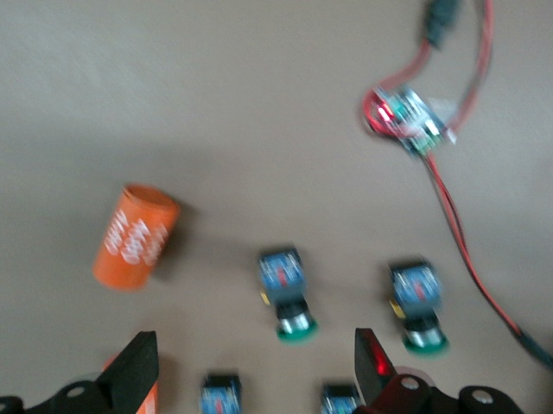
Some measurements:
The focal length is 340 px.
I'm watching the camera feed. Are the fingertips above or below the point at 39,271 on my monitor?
The fingertips appear below the point at 39,271 in the picture.
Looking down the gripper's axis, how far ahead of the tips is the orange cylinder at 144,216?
The orange cylinder at 144,216: 10.1 centimetres.
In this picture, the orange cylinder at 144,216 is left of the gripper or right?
Left, judging by the image.
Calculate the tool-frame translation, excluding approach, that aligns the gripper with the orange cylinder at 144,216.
Move the gripper 9.5 centimetres left and 4.9 centimetres up.
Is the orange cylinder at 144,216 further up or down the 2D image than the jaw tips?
In the 2D image, the orange cylinder at 144,216 appears further up.
